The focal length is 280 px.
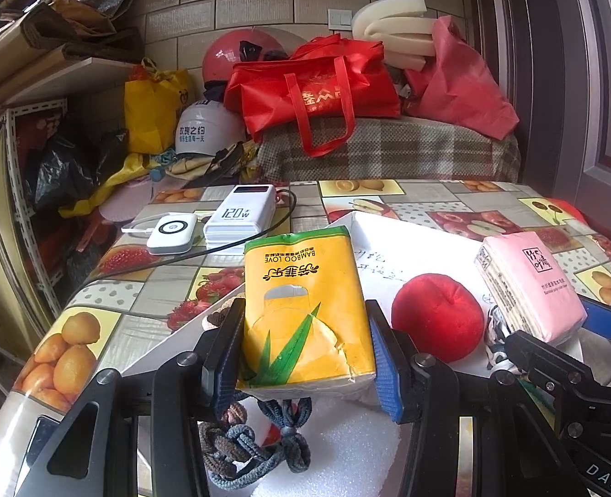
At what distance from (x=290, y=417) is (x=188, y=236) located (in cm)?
27.7

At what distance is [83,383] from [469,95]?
2.820 ft

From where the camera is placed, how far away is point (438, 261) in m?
0.26

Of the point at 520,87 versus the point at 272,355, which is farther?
the point at 520,87

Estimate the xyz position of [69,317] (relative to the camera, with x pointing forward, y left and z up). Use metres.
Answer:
(0.203, 0.236, -0.071)

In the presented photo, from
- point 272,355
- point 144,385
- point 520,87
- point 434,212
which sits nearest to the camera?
point 144,385

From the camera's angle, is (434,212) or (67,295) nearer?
(434,212)

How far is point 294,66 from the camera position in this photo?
0.55 meters

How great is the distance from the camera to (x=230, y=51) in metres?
0.60

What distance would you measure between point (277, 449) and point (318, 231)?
0.10m

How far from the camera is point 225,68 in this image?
613 millimetres

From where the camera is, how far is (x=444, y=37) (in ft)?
1.61

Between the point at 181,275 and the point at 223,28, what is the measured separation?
2.986 ft

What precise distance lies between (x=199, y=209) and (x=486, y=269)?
1.335 ft

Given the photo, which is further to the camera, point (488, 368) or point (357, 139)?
point (357, 139)

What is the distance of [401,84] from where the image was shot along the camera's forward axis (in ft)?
2.33

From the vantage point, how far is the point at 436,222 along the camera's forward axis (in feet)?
1.27

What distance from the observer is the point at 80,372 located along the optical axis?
0.15 metres

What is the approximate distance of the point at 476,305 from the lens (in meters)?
0.17

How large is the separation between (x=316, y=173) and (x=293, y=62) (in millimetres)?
276

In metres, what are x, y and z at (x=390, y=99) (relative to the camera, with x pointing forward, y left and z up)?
(0.603, -0.210, 0.366)

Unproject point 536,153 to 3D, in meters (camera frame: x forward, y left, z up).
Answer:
(0.608, -0.710, 0.282)

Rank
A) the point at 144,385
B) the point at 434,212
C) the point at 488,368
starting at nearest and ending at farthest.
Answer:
the point at 144,385 → the point at 488,368 → the point at 434,212
